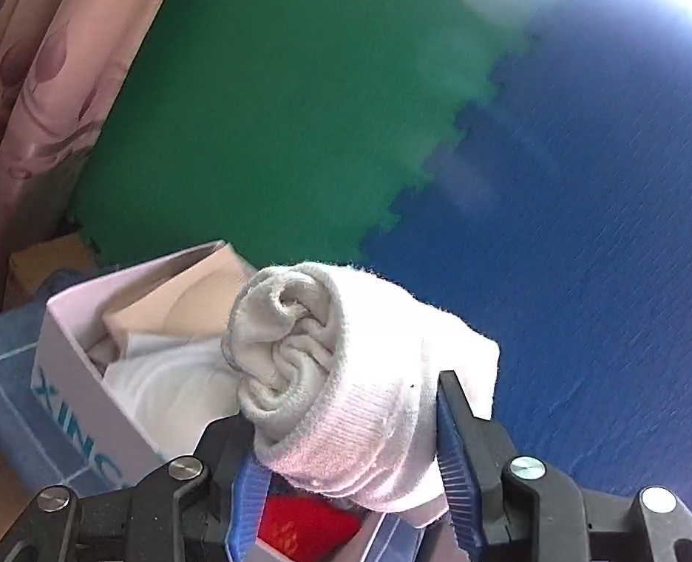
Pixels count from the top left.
* **distance the white XINCCI shoe box at (x=93, y=421) to pixel (x=667, y=85):** 66.9 cm
* **sensor-to-white XINCCI shoe box at (x=93, y=421) distance:** 28.9 cm
* **viewer distance to pixel (x=556, y=454):** 60.9 cm
* **additional distance pixel (x=667, y=85) beyond pixel (x=191, y=371):** 5.8 cm
* **range pixel (x=638, y=171) to pixel (x=389, y=393):** 52.6 cm
* **distance from camera to pixel (x=322, y=224):** 67.2 cm
* **distance from camera to pixel (x=389, y=393):** 9.8 cm
